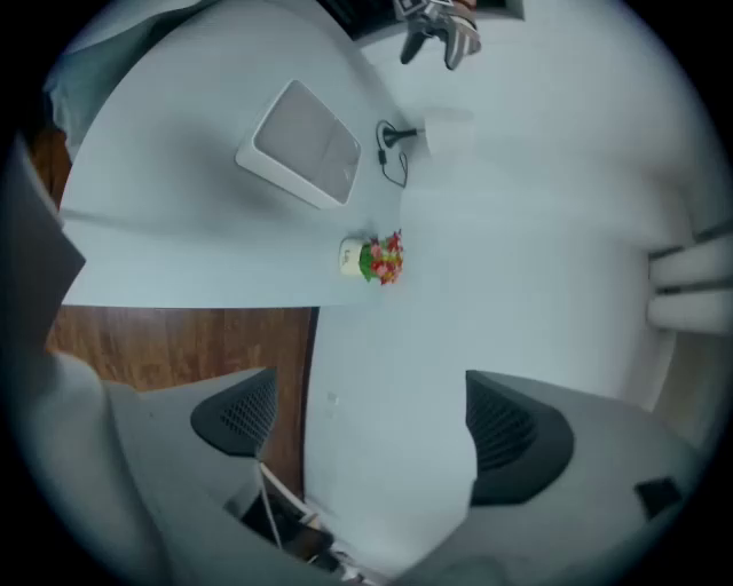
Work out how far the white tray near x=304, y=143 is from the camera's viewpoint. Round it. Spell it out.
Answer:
Twenty-seven centimetres
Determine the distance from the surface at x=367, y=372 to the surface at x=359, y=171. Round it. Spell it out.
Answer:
One hundred seventeen centimetres
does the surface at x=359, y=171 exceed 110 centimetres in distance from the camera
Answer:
No
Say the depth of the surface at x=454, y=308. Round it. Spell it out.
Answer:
Ninety centimetres
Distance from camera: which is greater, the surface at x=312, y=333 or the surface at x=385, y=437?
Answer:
The surface at x=312, y=333
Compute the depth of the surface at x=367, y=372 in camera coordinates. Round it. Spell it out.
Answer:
One hundred fourteen centimetres
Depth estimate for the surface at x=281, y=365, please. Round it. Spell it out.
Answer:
One hundred twenty-three centimetres
